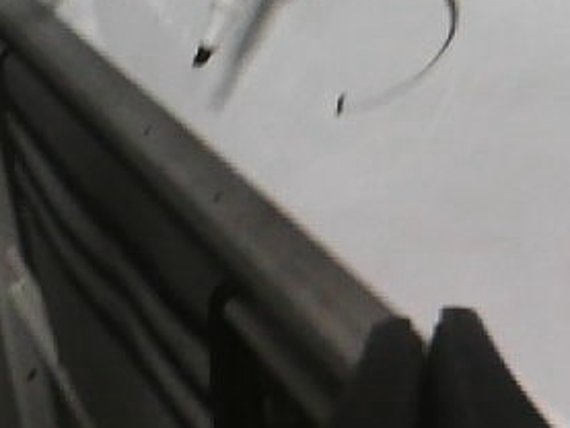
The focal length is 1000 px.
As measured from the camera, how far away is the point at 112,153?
1.384ft

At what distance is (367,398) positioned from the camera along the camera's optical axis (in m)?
0.093

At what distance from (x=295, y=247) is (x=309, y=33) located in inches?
3.38

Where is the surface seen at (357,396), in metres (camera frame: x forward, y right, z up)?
(0.094, 0.007, -0.016)

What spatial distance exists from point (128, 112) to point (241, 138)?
0.074 meters

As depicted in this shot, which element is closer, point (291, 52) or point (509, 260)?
point (509, 260)

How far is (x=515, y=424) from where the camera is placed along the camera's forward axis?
0.087 metres

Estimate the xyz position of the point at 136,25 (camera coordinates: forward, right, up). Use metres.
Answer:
(0.449, -0.064, 0.082)

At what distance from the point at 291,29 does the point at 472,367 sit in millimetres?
275

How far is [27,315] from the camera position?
1146mm

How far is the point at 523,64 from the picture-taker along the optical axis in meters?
0.271

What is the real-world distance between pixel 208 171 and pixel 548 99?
0.442 ft

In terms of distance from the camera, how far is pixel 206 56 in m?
0.359

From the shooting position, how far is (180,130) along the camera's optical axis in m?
0.384

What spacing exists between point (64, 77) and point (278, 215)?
0.184 meters

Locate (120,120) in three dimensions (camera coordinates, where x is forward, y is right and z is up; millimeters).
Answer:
(410, -64, 37)

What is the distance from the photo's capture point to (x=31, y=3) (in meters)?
0.538

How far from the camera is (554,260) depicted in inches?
9.55

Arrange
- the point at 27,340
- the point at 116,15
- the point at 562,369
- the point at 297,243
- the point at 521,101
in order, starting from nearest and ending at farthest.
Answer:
1. the point at 562,369
2. the point at 521,101
3. the point at 297,243
4. the point at 116,15
5. the point at 27,340

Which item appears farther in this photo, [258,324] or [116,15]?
[116,15]

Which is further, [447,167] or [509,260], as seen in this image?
[447,167]

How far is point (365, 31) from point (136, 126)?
112 mm

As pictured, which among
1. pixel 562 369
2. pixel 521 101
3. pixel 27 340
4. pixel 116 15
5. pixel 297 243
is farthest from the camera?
pixel 27 340
